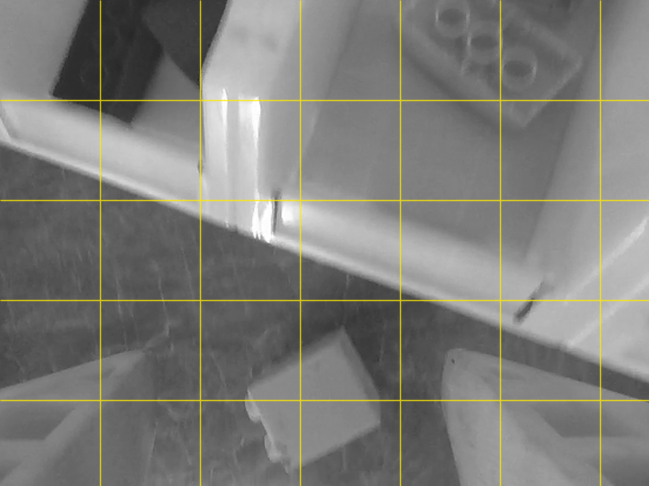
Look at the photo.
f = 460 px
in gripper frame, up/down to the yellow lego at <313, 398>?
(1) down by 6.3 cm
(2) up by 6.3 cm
(1) down by 6.3 cm
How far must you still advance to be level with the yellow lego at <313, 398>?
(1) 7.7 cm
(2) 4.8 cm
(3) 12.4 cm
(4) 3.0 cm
(2) 4.8 cm
